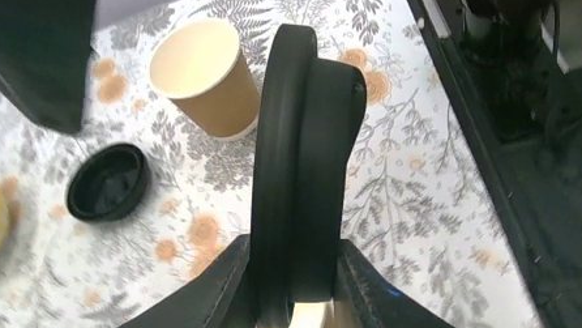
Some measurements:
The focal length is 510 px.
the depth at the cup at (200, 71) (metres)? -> 0.434
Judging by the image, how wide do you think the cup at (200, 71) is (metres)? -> 0.072
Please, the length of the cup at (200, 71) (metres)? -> 0.109
